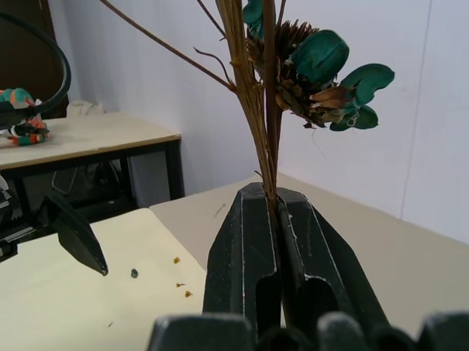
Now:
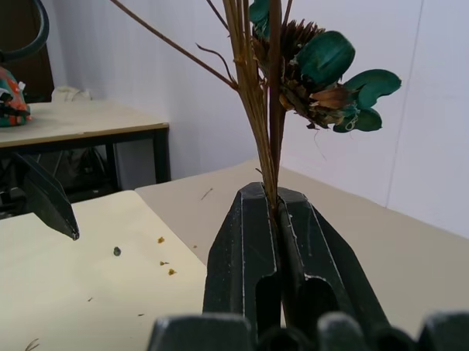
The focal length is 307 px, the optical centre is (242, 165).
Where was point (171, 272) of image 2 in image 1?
[188, 294]
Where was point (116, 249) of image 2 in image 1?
[133, 271]
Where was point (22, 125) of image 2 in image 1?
[42, 143]
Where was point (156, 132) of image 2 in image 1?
[168, 145]
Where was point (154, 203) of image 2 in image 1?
[169, 221]
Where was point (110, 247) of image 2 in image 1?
[128, 269]
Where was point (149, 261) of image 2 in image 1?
[165, 282]
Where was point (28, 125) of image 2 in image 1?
[46, 142]
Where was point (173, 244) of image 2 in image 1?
[188, 264]
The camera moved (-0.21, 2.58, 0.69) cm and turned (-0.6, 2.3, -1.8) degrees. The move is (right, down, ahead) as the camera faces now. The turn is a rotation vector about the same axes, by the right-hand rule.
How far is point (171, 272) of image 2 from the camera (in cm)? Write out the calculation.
Match in image 1: (188, 294)
Lens distortion: small
With the camera's turn undone = (188, 294) rotated by (0.6, -2.3, 1.8) degrees = (171, 289)
Shift in y = 289 - 272 = 17 px
Pixels from centre = 289 - 165 = 124 px
Depth = (focal length · move down - pixels from centre · move ahead) / shift = (307 · 2.58 - 124 · 0.69) / 17 = (792.06 - 85.56) / 17 = 706.5 / 17 = 41.6 cm
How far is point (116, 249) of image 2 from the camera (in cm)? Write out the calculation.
Match in image 1: (133, 271)
Lens distortion: small
With the camera's turn undone = (133, 271) rotated by (0.6, -2.3, 1.8) degrees = (116, 265)
Shift in y = 265 - 249 = 16 px
Pixels from centre = 265 - 165 = 100 px
Depth = (focal length · move down - pixels from centre · move ahead) / shift = (307 · 2.58 - 100 · 0.69) / 16 = (792.06 - 69) / 16 = 723.06 / 16 = 45.2 cm
